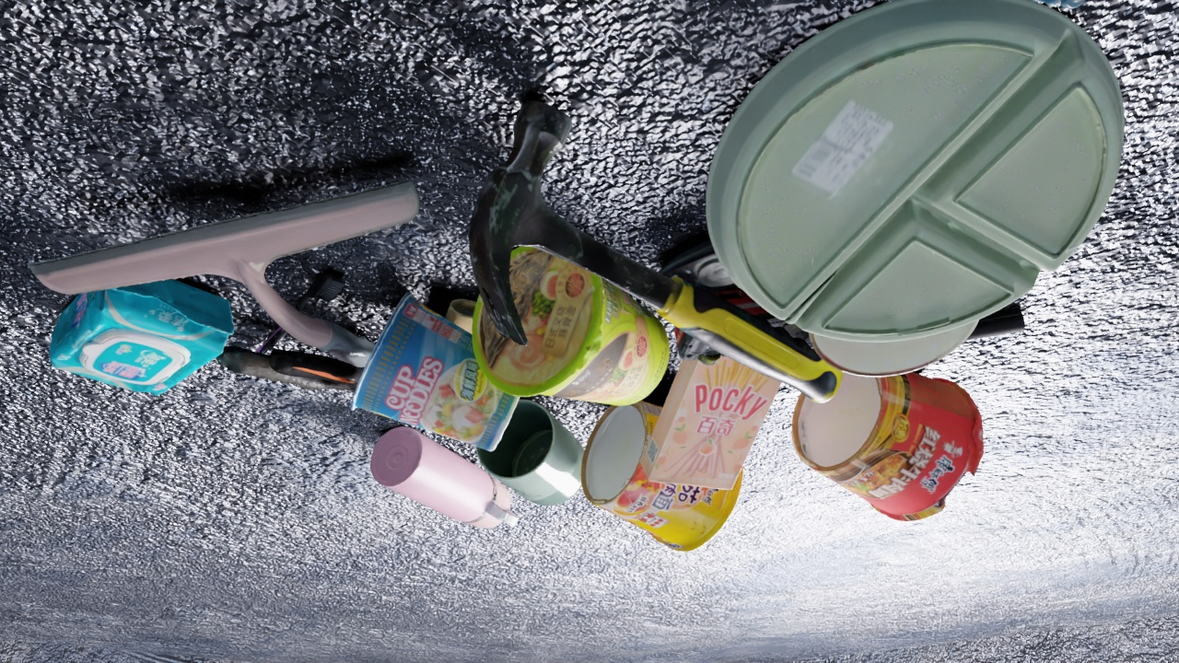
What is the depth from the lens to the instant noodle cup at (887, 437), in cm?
75.5
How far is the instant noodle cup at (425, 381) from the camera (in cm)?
63.7
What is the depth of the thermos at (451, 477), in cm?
93.7
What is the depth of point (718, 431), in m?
0.711
